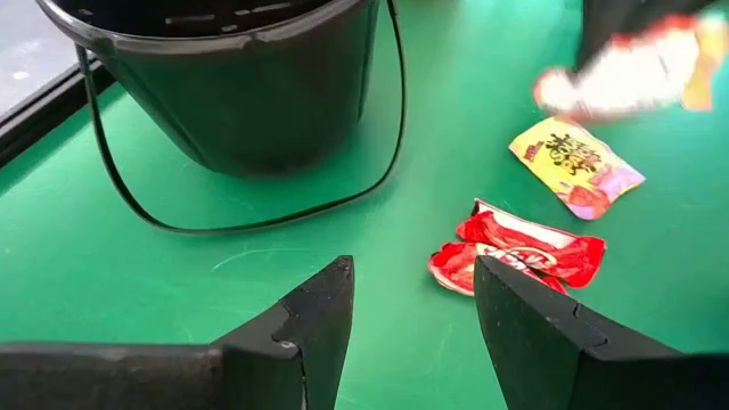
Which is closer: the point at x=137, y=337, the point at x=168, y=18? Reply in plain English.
The nearer one is the point at x=137, y=337.
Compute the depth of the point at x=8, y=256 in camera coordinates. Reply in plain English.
Maybe 243 mm.
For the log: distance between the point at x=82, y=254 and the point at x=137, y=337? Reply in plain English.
About 76 mm.
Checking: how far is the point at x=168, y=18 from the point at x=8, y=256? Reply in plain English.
Best guess: 195 mm.
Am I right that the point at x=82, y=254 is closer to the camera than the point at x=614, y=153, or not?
yes
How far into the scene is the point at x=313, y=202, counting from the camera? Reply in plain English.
Roughly 265 mm.
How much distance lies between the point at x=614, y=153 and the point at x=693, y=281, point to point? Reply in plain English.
The distance is about 107 mm.
